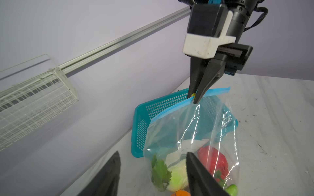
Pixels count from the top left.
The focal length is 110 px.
the surface at (39, 137) depth estimate	16 inches
the surface at (268, 106) depth estimate	18 inches
the surface at (88, 104) depth estimate	19 inches
the surface at (253, 127) depth estimate	16 inches
